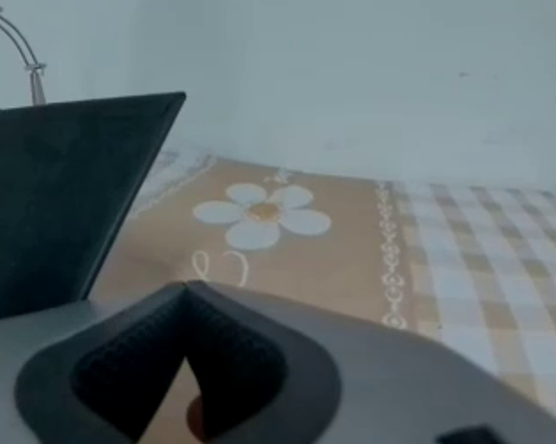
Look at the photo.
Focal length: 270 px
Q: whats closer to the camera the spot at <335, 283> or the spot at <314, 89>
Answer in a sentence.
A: Pretty sure it's the spot at <335, 283>.
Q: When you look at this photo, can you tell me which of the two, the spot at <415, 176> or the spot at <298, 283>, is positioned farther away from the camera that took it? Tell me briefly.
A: the spot at <415, 176>
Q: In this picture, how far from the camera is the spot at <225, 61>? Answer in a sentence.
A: It's roughly 17.1 inches from the lens.
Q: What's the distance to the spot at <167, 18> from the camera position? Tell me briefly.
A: Somewhere near 16.0 inches.
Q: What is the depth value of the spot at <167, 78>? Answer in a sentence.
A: It's roughly 18.7 inches from the lens.
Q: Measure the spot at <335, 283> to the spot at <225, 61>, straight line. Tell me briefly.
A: Best guess: 16.5 inches.
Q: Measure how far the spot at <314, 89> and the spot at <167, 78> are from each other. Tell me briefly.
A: Close to 12.2 inches.
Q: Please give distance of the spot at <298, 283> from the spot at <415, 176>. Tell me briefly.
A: Around 13.1 inches.
